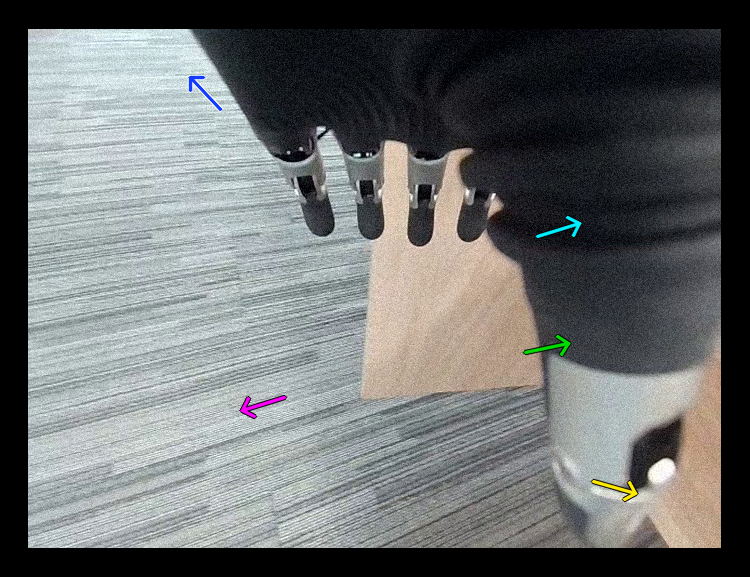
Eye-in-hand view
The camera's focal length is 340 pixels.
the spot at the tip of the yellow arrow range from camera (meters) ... 0.08
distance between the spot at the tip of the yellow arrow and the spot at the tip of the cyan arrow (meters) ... 0.06
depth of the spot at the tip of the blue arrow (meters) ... 0.99
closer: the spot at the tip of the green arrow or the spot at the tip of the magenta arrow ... spot at the tip of the green arrow
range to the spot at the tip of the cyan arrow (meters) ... 0.05
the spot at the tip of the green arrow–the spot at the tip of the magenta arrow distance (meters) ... 0.51
